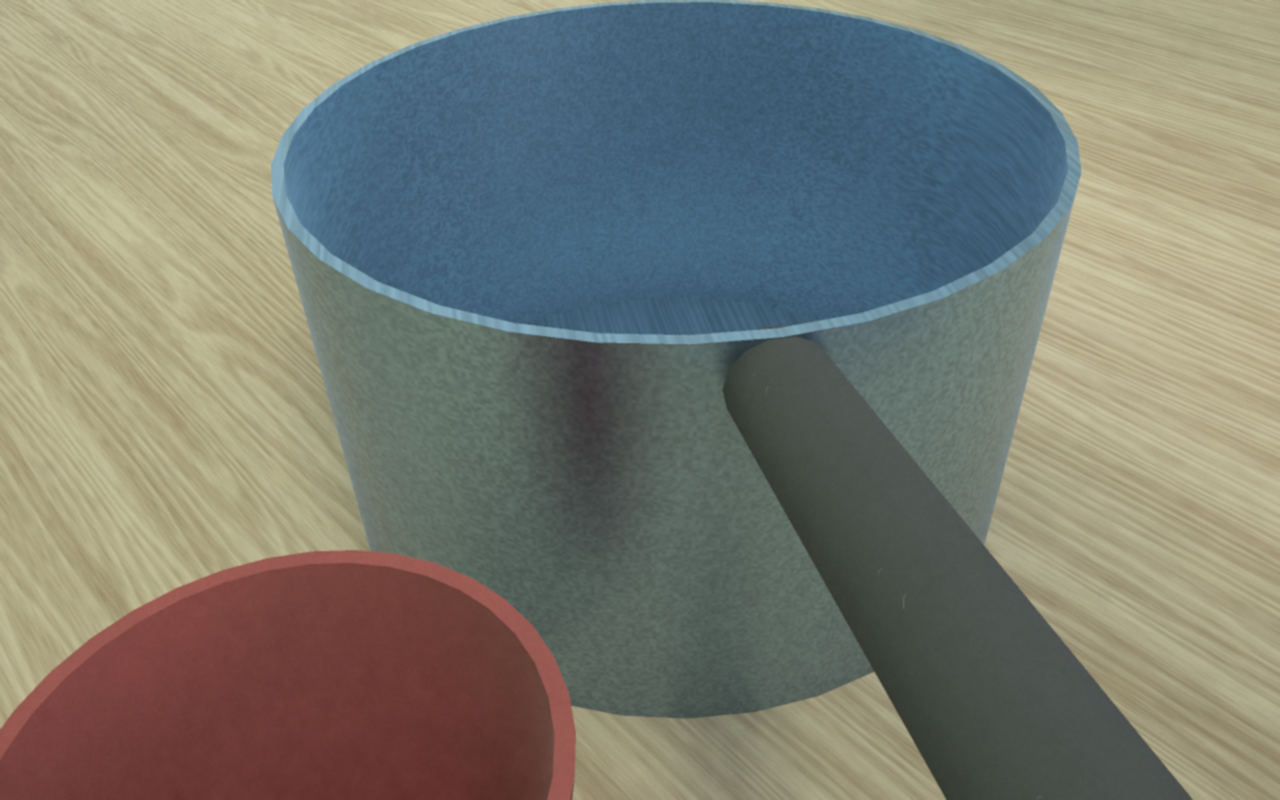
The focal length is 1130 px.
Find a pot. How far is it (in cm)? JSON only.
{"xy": [638, 435], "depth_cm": 22.4}
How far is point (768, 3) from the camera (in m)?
0.362
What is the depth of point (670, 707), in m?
0.278
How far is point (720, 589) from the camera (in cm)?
25.2
